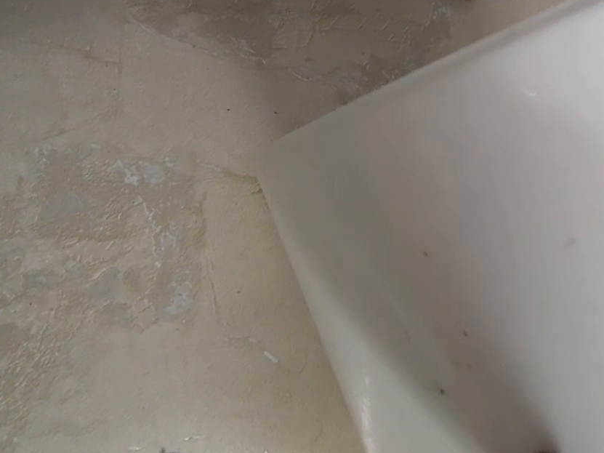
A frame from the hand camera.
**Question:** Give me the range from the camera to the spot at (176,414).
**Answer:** Roughly 25.1 cm.

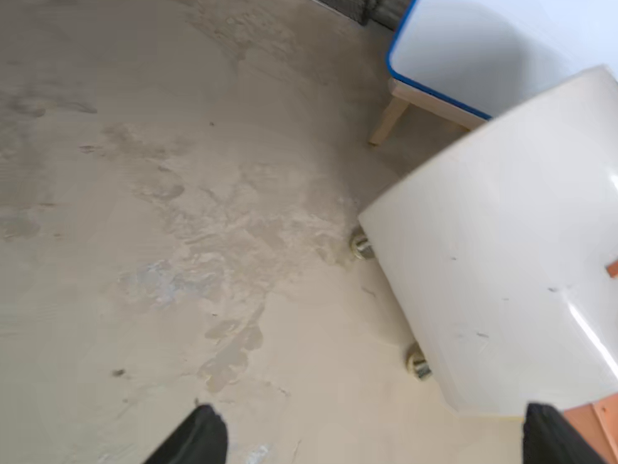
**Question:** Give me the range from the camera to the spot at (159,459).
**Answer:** Roughly 8.3 cm.

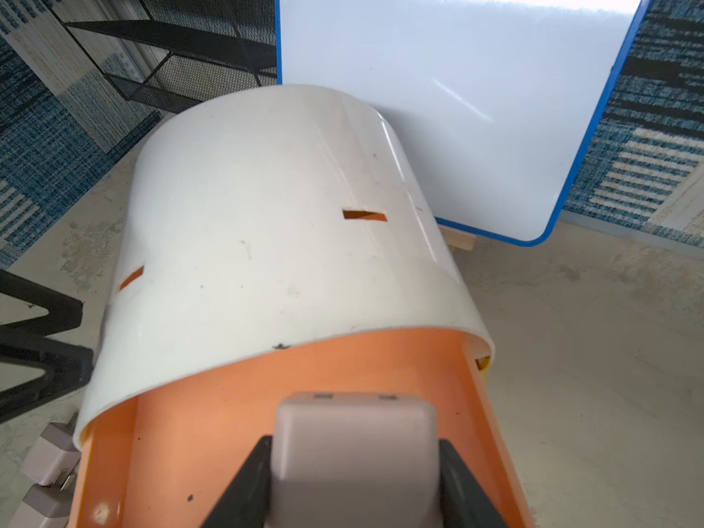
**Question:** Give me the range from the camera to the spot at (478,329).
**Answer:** Roughly 15.7 cm.

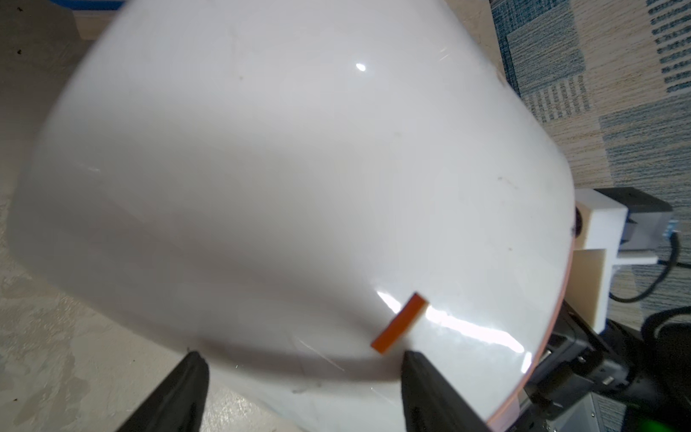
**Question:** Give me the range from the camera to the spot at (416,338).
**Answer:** Roughly 9.4 cm.

